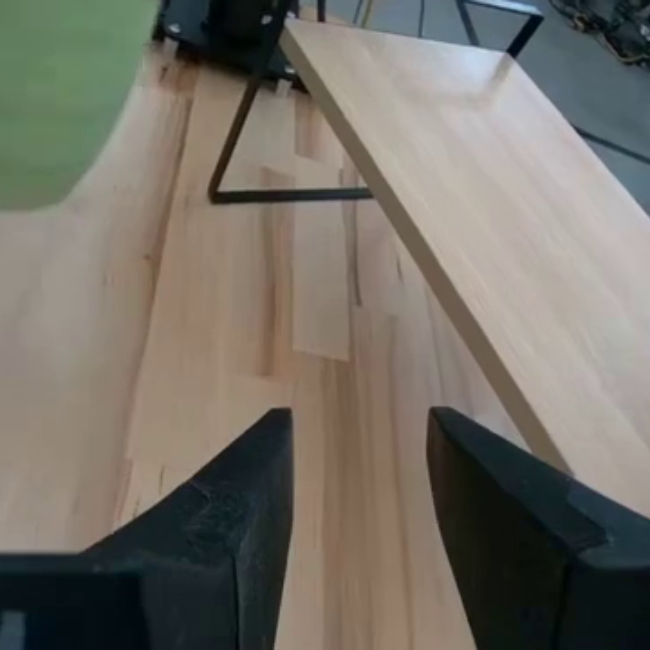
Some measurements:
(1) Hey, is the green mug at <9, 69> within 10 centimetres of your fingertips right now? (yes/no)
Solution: no
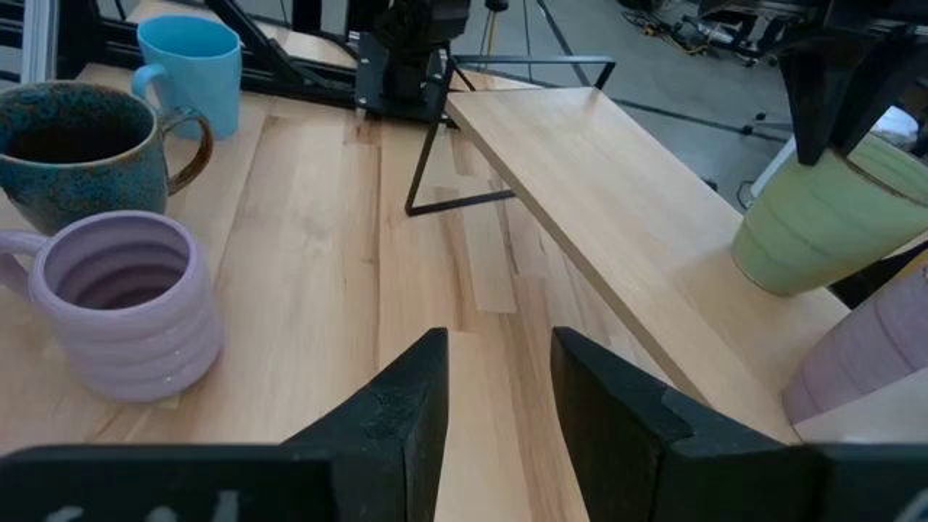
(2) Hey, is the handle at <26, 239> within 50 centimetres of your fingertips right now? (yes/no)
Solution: yes
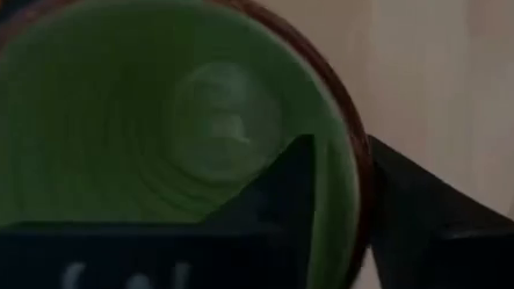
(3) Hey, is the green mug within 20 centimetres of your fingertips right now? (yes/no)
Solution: yes
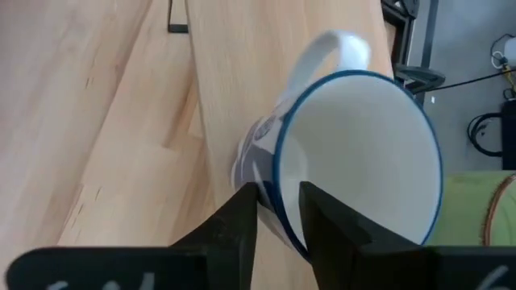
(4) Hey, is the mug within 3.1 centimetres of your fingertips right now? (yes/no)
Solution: no
